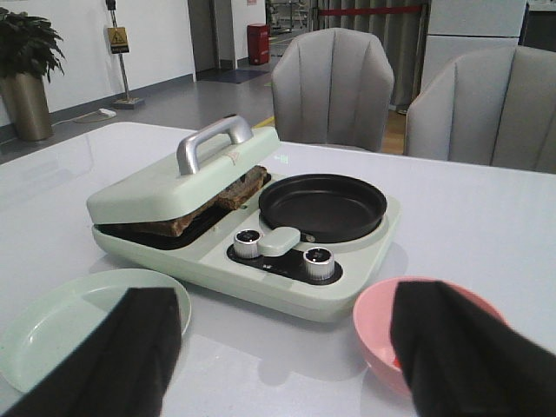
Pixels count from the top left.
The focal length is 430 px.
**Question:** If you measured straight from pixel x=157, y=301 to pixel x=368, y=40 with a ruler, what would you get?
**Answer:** Roughly 70 in

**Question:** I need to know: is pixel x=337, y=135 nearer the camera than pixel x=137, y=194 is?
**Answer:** Nope

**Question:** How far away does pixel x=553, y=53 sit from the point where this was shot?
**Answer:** Roughly 45 in

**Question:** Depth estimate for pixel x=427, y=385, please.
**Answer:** Roughly 3 in

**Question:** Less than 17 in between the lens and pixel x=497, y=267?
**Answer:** Nope

